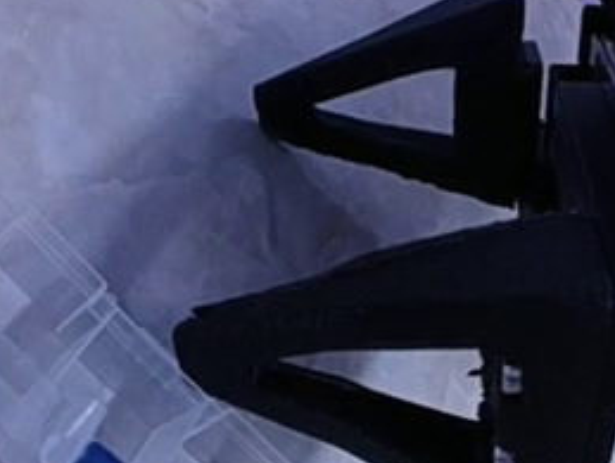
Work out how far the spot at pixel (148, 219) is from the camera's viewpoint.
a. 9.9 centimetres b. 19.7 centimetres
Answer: b. 19.7 centimetres
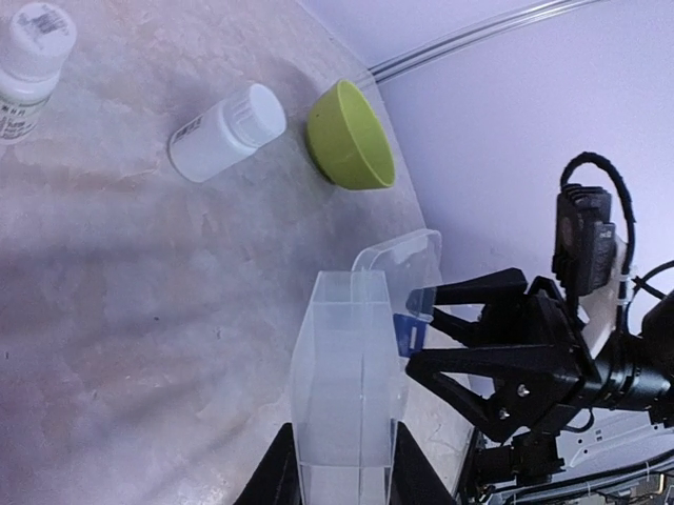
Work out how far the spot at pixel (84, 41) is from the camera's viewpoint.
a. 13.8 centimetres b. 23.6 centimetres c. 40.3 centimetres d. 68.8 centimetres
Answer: a. 13.8 centimetres
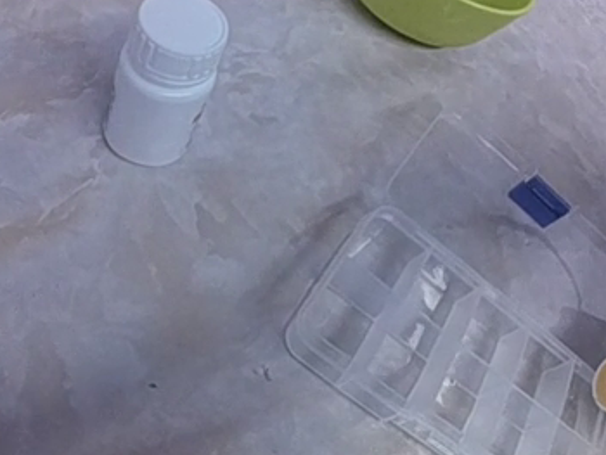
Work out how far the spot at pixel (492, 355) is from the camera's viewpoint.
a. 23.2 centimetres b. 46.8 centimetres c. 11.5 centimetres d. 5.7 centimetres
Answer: a. 23.2 centimetres
